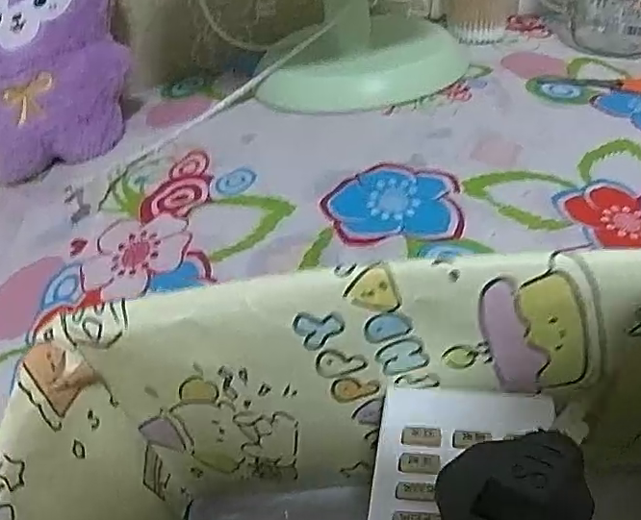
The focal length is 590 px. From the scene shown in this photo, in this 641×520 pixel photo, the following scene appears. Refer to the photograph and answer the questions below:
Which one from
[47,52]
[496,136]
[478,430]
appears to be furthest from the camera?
[47,52]

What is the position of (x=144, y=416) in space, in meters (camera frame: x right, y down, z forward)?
(-0.051, 0.041, 0.159)

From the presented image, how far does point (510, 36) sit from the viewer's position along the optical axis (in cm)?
50.8

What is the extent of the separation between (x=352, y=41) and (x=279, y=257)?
0.22m

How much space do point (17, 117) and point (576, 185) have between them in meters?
0.40

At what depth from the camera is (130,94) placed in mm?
530

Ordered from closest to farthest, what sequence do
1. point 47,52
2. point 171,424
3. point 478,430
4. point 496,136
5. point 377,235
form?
point 478,430 < point 171,424 < point 377,235 < point 496,136 < point 47,52

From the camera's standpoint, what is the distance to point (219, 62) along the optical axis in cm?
53.6

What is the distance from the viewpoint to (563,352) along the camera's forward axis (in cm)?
14.0

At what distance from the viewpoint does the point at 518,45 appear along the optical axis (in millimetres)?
486

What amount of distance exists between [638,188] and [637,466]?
0.19m

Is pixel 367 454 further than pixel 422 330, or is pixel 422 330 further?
pixel 367 454

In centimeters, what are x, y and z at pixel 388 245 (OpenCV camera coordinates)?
(3.3, -0.7, 29.1)

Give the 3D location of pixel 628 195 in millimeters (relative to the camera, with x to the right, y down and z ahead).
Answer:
(169, -43, 301)

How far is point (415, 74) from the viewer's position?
419mm

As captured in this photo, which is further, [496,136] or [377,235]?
[496,136]

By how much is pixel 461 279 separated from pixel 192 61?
0.47 m

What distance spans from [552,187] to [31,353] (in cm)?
27.5

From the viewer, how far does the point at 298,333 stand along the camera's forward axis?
0.456 ft

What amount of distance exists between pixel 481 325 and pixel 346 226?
17.7cm

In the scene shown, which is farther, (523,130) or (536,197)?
(523,130)

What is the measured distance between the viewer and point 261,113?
1.432 feet

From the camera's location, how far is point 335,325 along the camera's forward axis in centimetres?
13.8
